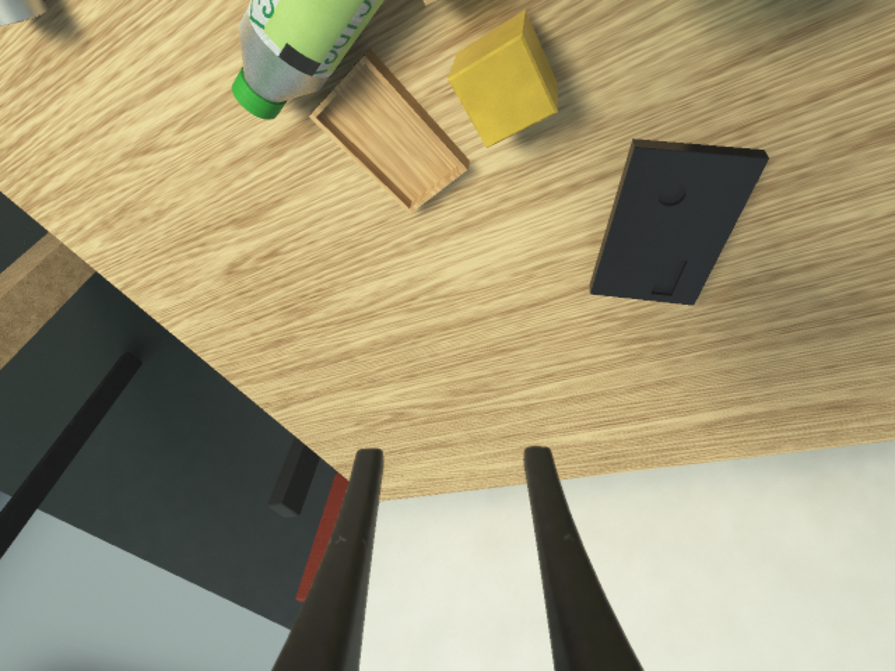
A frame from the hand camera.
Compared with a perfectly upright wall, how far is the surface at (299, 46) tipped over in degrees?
74
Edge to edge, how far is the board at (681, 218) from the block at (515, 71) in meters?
0.062
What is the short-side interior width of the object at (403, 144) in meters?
0.051
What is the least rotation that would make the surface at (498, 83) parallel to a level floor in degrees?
0
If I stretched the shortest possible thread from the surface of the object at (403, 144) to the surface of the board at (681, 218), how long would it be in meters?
0.105
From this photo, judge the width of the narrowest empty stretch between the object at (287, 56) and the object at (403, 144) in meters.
0.008
